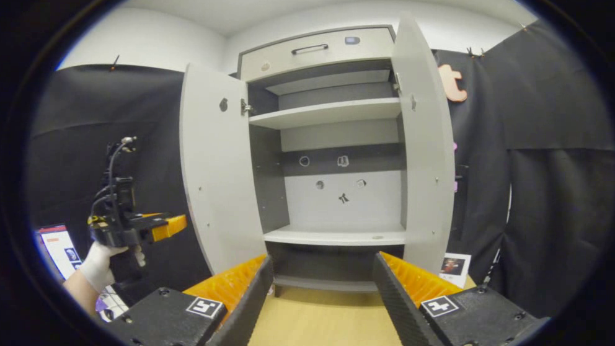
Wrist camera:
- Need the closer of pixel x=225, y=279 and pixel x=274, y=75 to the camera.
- That would be pixel x=225, y=279.
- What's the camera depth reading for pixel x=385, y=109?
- Roughly 546 mm from the viewpoint.
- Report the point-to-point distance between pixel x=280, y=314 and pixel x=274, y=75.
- I'd say 1055 mm.
